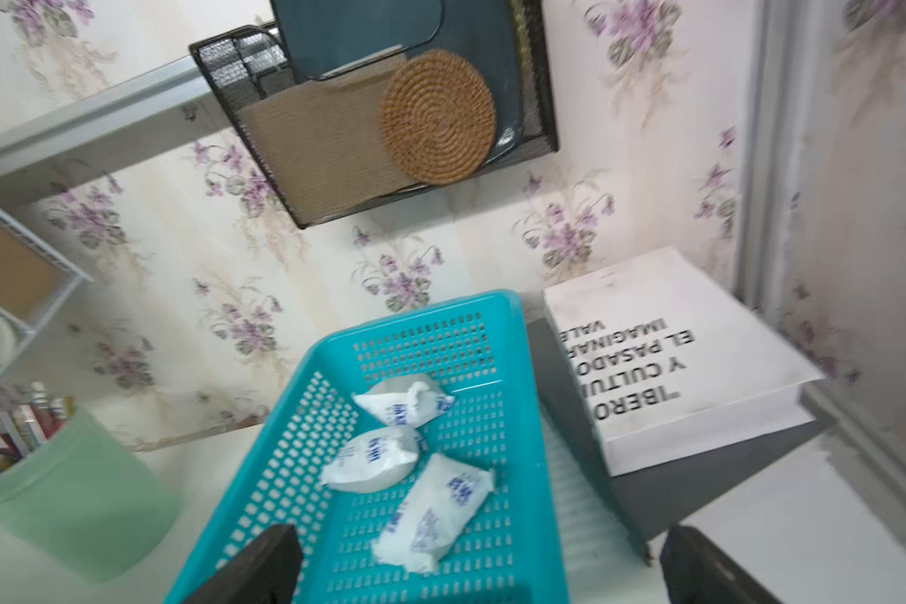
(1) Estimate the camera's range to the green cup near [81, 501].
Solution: 15.1 inches.
